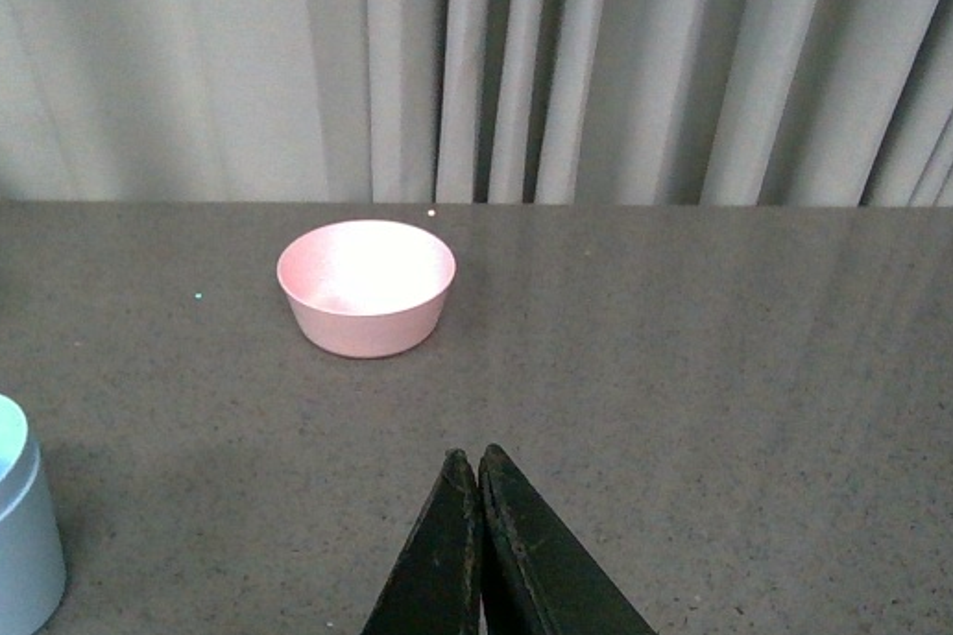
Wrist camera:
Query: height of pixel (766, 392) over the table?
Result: Around 0.000 metres
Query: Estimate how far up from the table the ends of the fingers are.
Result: Around 0.228 metres
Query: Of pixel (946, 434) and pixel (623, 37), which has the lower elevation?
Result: Pixel (946, 434)
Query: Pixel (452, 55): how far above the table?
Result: Around 0.137 metres
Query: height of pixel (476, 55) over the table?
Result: Around 0.137 metres
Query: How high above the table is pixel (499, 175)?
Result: Around 0.025 metres
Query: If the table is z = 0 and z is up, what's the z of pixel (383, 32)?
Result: Around 0.155 metres
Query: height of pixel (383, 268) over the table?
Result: Around 0.017 metres
